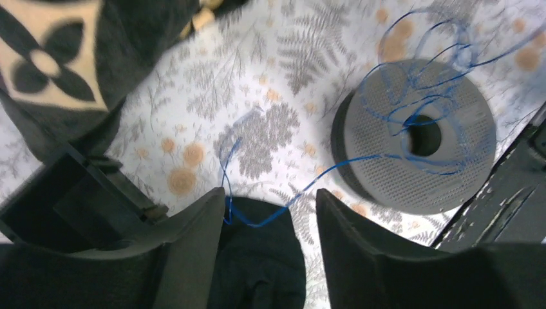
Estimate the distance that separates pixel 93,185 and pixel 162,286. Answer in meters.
about 0.387 metres
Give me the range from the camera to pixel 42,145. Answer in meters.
about 0.331 metres
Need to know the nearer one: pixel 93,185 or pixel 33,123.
pixel 33,123
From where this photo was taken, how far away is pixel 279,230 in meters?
about 0.368 metres
